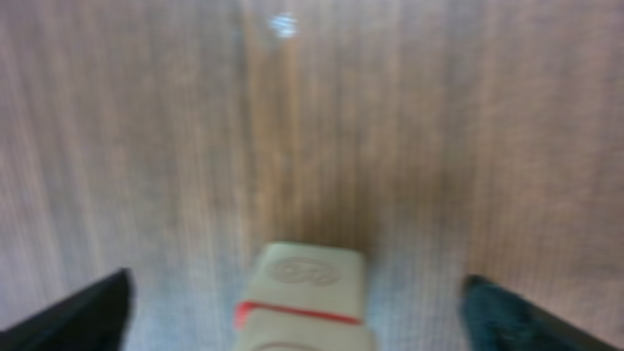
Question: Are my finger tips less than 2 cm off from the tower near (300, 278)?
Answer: yes

